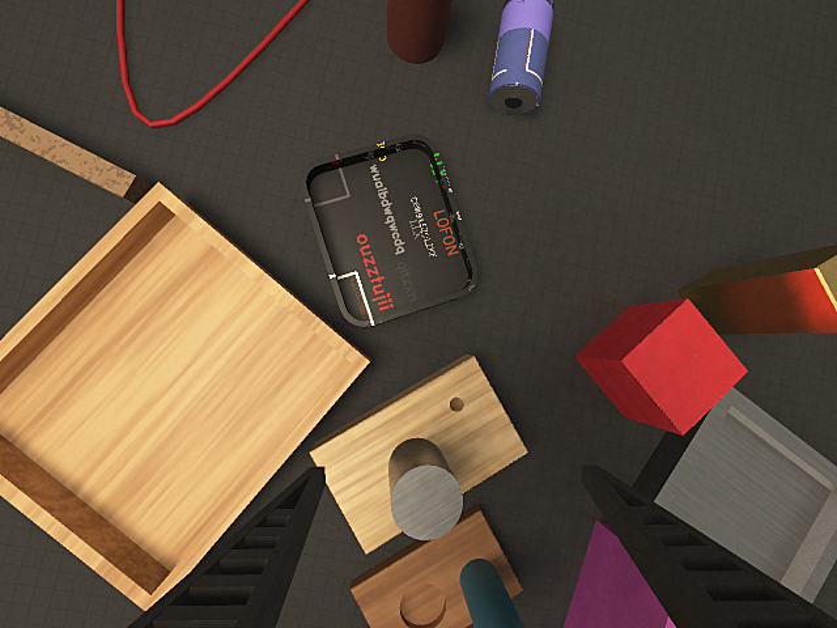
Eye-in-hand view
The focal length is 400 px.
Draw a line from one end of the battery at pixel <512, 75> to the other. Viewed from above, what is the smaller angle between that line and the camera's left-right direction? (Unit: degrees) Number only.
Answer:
80
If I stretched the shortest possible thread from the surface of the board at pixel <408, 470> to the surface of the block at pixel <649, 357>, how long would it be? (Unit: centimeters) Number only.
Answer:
5.0
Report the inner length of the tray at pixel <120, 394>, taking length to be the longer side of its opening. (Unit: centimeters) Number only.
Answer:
12.4
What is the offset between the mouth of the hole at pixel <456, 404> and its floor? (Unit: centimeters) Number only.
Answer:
1.1
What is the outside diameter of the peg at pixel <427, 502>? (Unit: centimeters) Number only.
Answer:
2.6
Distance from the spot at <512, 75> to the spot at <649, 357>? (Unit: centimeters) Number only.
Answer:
14.5
